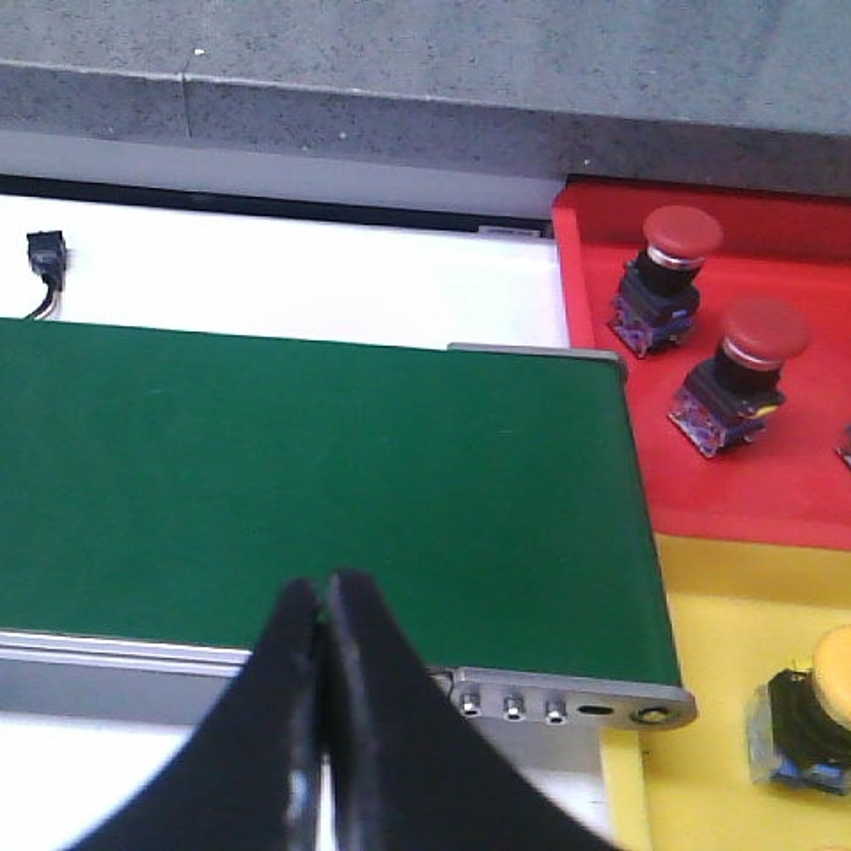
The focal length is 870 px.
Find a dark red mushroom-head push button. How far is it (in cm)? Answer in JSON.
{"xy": [655, 302], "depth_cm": 45.4}
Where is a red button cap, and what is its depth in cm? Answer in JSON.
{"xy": [683, 231], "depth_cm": 43.1}
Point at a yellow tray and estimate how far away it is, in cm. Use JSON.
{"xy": [754, 607], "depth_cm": 38.2}
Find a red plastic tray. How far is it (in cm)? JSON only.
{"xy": [816, 252], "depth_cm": 52.7}
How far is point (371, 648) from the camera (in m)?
0.091
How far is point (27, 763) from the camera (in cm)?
33.5
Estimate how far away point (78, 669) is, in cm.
30.7
